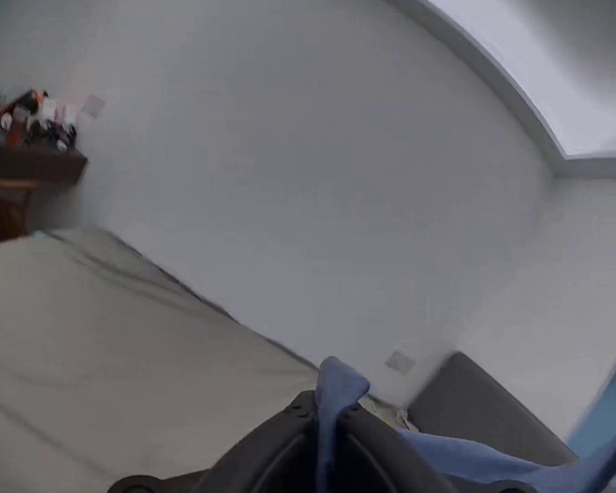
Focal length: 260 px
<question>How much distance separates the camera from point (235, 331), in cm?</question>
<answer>109.7 centimeters</answer>
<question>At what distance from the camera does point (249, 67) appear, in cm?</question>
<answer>104.6 centimeters</answer>
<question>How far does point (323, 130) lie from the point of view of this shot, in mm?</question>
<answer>1104 millimeters</answer>
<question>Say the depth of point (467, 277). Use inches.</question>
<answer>47.8 inches</answer>
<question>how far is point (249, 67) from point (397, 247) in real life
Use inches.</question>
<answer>43.5 inches</answer>
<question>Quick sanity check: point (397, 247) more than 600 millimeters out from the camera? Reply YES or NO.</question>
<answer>YES</answer>
